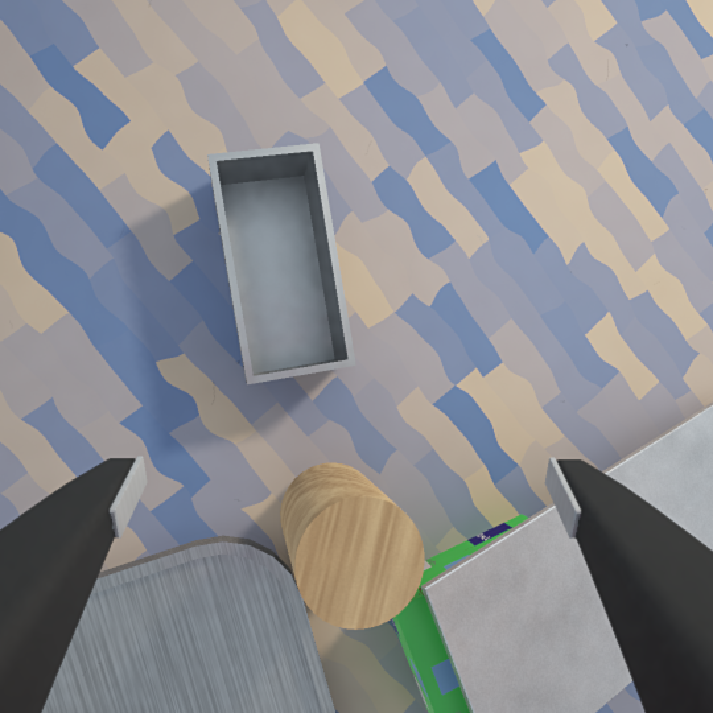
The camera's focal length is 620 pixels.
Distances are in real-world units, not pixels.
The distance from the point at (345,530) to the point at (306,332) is 4.2 inches.
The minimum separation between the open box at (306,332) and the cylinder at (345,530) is 1.8 inches.
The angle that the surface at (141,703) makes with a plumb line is 90°.
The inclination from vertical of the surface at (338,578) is 90°.
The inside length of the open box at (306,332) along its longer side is 3.6 inches.
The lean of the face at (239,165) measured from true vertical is 0°.
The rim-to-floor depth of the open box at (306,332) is 1.4 inches.
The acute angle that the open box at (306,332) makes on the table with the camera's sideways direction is 80°.
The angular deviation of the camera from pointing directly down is 11°.
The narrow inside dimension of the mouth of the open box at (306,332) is 1.6 inches.
